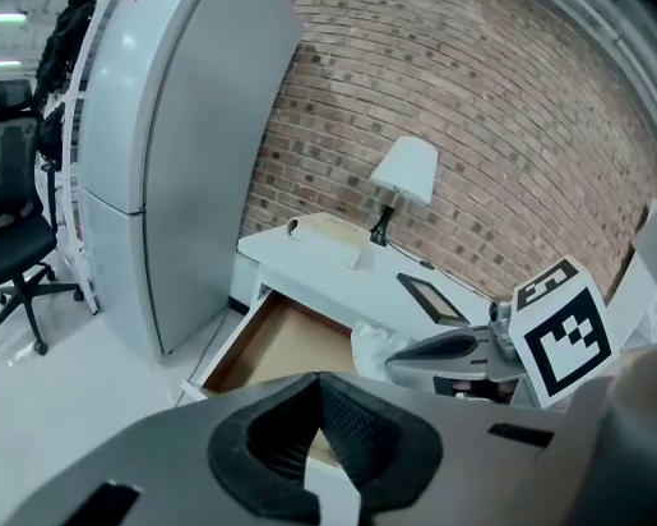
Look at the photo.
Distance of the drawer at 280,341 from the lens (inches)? I'd say 17.2in.
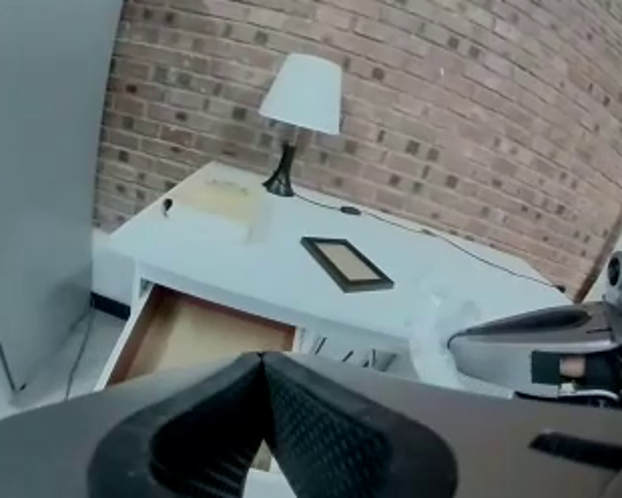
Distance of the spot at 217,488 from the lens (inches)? I'd say 3.2in.
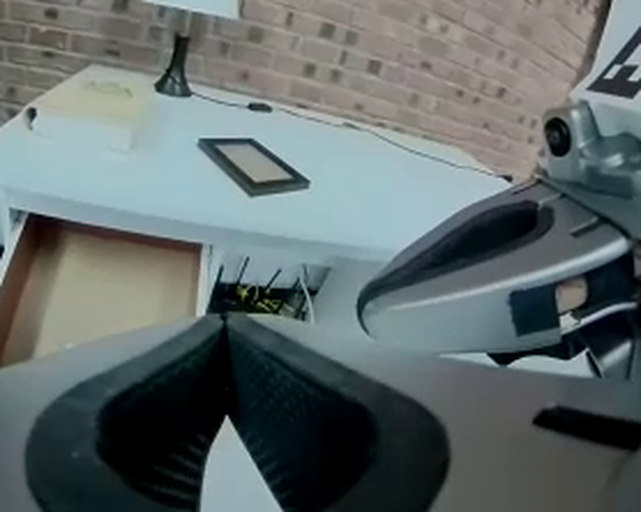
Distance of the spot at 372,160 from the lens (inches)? I'd say 30.0in.
